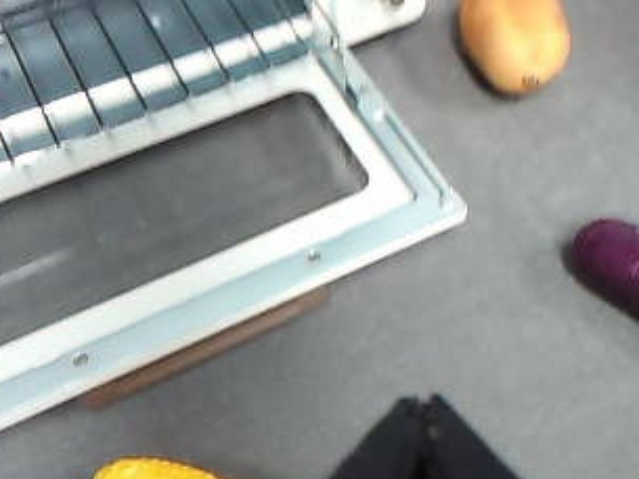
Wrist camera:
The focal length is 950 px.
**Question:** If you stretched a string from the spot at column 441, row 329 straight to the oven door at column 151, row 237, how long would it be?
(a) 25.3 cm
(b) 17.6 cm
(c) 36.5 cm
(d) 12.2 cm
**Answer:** b

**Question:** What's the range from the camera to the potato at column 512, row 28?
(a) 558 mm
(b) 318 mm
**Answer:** a

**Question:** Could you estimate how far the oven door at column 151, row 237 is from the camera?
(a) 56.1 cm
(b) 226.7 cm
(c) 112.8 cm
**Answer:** a

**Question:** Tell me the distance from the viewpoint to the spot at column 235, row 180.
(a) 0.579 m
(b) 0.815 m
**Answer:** a

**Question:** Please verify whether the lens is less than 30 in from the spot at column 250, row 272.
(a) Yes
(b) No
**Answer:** a

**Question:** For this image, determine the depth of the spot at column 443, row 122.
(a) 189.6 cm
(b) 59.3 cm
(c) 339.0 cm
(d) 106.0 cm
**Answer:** b

